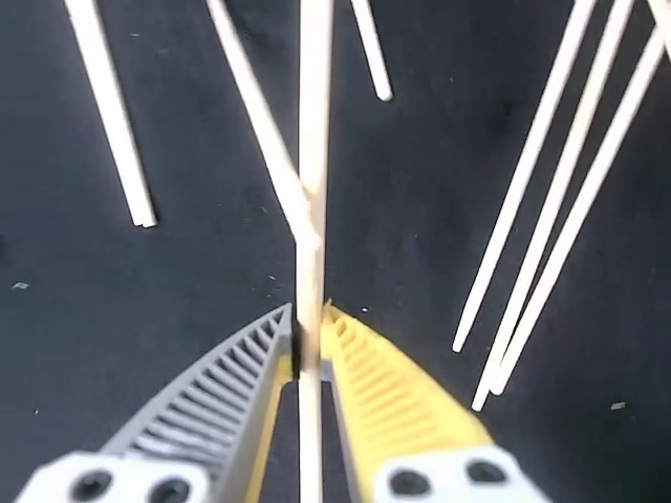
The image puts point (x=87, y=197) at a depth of 275 millimetres.
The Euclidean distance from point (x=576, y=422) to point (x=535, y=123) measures 136 millimetres.
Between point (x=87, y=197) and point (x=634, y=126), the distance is 276 millimetres.
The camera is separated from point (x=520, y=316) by 217 millimetres.
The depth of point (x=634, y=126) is 195 millimetres.
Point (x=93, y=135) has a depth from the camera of 268 millimetres.
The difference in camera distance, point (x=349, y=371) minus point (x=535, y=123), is -95 millimetres.
